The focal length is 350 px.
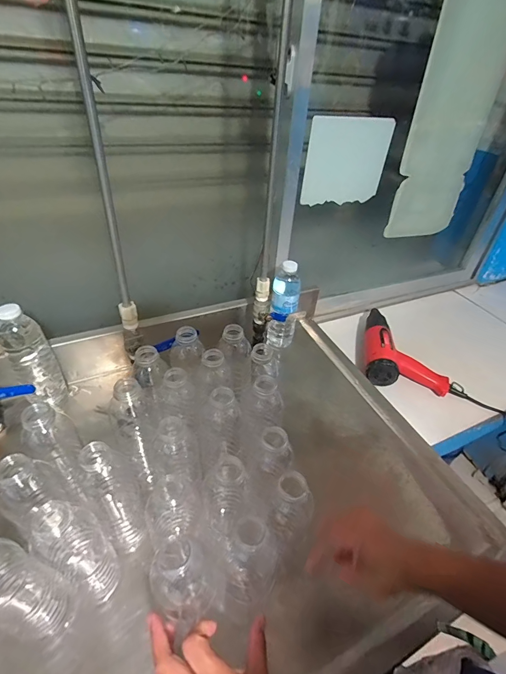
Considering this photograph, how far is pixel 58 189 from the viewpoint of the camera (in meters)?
0.755

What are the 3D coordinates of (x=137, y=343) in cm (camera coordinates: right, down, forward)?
(-19.8, 1.0, 60.6)

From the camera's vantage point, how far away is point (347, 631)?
0.450 m

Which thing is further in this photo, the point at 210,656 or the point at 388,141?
the point at 388,141

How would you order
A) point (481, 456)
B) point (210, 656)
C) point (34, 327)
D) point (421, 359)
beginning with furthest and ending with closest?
1. point (481, 456)
2. point (421, 359)
3. point (34, 327)
4. point (210, 656)

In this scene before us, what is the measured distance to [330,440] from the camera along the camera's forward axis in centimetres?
63.1

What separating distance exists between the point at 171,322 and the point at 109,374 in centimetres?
16.1

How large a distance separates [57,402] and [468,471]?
1.715 meters

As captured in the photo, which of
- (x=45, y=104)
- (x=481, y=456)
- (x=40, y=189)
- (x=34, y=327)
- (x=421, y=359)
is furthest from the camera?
(x=481, y=456)

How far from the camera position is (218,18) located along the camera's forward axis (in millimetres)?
672

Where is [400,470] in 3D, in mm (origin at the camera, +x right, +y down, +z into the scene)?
(256, 229, 595)

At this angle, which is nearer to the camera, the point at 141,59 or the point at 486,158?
the point at 141,59

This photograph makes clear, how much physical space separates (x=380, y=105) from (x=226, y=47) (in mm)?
437

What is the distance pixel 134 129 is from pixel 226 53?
10.25 inches

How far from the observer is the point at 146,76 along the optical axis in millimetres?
708

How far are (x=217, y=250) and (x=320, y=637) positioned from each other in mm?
673

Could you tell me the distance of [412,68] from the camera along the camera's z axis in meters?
0.874

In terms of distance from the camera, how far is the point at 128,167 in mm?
789

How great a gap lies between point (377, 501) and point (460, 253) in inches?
48.77

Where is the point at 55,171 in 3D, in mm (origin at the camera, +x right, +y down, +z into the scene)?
(-413, -350, 733)

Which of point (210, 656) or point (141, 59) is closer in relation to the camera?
point (210, 656)

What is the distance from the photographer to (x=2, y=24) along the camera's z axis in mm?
592

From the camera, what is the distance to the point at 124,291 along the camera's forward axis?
56.0cm
